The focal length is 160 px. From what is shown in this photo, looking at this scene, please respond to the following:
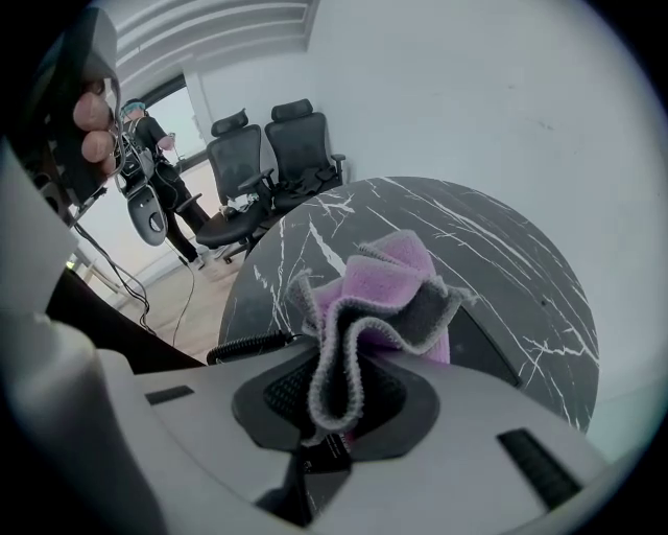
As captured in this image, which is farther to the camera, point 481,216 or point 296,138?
point 296,138

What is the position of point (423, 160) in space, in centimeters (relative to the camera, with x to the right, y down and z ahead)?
(38.7, -47.2, 58.5)

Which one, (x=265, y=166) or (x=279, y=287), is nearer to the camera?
(x=279, y=287)

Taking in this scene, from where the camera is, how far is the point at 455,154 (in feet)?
1.415

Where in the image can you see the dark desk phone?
(482, 344)

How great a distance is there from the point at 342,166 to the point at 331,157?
0.219 m

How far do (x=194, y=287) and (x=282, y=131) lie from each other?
1641mm

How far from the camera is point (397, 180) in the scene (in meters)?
0.454

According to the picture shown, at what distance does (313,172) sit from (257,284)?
1229 mm

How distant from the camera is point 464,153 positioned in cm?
39.7

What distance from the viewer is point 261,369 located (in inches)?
2.40

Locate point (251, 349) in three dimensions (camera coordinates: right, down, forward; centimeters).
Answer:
(-11.0, 10.8, 17.4)

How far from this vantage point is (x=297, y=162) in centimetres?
119.0

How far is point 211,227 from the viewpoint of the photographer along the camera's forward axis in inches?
37.55

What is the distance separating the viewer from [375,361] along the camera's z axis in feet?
0.236

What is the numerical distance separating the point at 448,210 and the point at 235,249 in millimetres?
1542

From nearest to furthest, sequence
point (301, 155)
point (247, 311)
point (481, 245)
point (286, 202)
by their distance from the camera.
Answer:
point (247, 311)
point (481, 245)
point (286, 202)
point (301, 155)

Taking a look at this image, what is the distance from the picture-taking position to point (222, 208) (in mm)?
999
